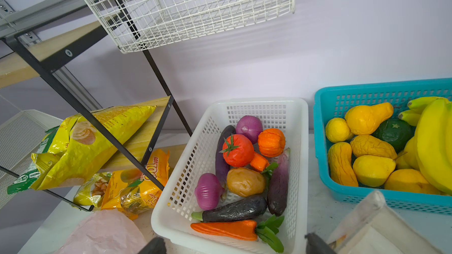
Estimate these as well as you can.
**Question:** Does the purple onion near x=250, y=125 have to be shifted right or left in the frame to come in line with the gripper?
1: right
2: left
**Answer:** 2

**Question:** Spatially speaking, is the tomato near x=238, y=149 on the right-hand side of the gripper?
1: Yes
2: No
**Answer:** 1

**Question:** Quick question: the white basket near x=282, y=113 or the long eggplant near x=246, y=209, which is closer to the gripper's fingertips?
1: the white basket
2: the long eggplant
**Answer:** 2

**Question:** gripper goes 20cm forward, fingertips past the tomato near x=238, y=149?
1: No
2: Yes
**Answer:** 1

